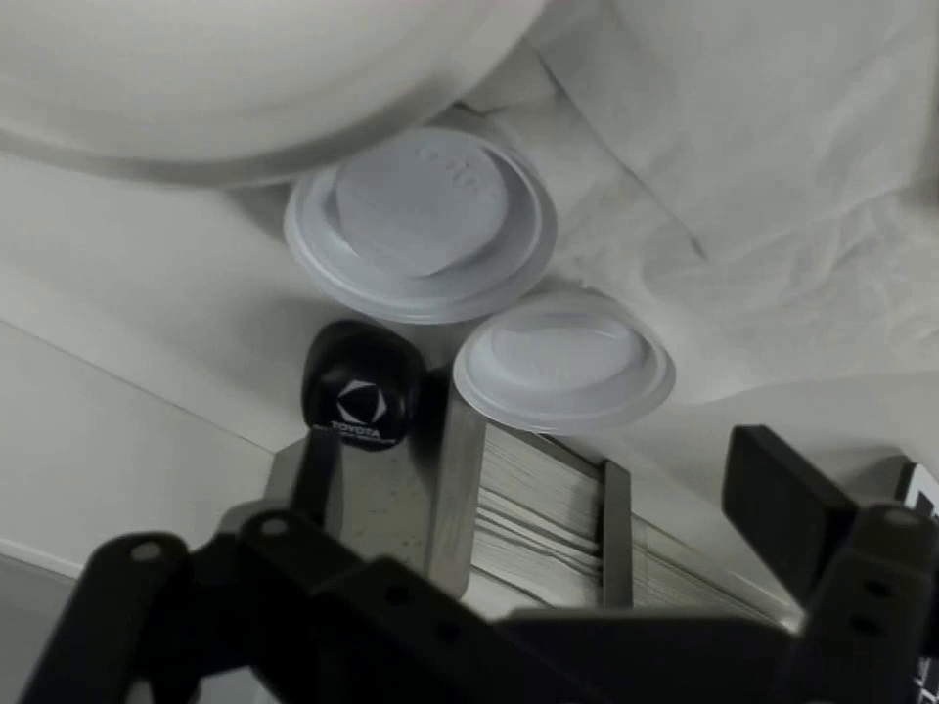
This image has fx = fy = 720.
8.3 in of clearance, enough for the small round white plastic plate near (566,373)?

yes

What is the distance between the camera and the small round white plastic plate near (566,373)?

From the viewpoint of this photo, the small round white plastic plate near (566,373) is 32.8 cm away.

